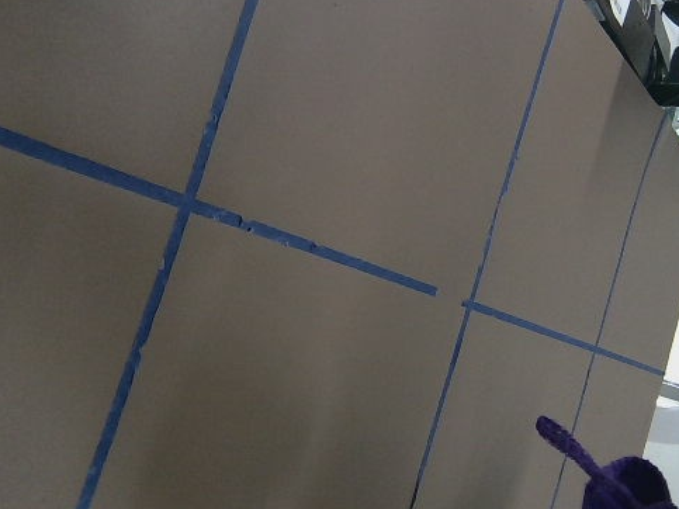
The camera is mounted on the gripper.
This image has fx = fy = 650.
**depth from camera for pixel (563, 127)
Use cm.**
Approximately 81.7 cm.

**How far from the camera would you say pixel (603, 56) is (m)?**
Pixel (603, 56) sits about 0.861 m away.

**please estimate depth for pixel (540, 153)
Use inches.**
Depth: 31.0 in.

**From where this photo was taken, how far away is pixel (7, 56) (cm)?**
Its depth is about 33.9 cm.

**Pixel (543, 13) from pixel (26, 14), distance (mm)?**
Straight line: 569 mm.

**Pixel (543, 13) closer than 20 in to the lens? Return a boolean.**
false

